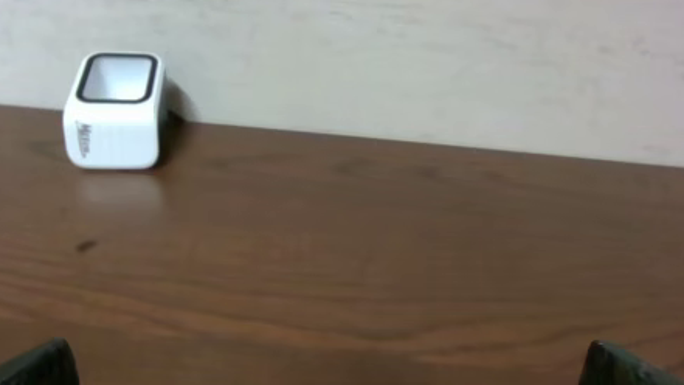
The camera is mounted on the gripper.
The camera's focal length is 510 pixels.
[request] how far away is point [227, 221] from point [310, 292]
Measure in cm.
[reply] 11.5 cm
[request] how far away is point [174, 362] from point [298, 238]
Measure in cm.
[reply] 15.5 cm
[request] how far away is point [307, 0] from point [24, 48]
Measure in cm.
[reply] 34.5 cm
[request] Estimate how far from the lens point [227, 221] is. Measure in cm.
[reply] 43.5 cm
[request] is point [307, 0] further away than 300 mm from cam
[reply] yes
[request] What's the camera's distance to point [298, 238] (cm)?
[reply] 42.3 cm
